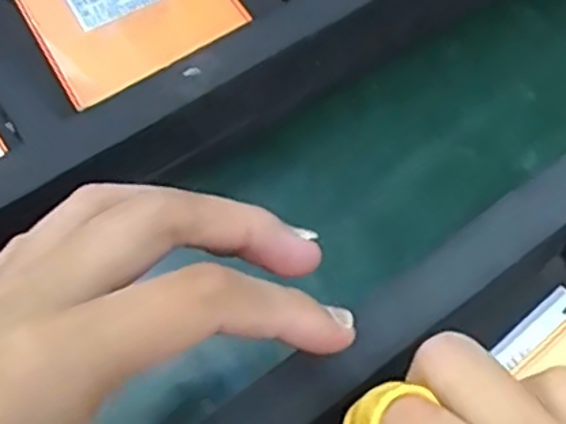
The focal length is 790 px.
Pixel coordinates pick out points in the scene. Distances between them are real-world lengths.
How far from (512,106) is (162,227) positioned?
0.553 feet

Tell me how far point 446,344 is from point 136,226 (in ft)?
0.24

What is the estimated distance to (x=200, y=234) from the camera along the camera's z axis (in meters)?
0.18

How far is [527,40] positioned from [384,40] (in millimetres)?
60

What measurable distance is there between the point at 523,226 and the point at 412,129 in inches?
3.02

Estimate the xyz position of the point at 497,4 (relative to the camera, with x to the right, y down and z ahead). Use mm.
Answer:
(90, -87, 324)

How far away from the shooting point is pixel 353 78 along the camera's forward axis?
0.31m

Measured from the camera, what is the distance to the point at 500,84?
30.1 centimetres

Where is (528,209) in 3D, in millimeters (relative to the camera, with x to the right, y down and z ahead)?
(74, -1, 231)

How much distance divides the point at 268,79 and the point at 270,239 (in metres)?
0.10

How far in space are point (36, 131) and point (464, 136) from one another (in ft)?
0.49

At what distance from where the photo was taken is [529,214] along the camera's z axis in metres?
0.23

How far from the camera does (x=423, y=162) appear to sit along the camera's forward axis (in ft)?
0.93

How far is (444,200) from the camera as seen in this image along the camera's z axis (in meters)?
0.28

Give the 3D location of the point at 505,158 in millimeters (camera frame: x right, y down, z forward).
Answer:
(81, -19, 279)

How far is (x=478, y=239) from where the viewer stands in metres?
0.23

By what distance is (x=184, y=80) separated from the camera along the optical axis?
0.28 m

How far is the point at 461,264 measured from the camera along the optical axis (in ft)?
0.73
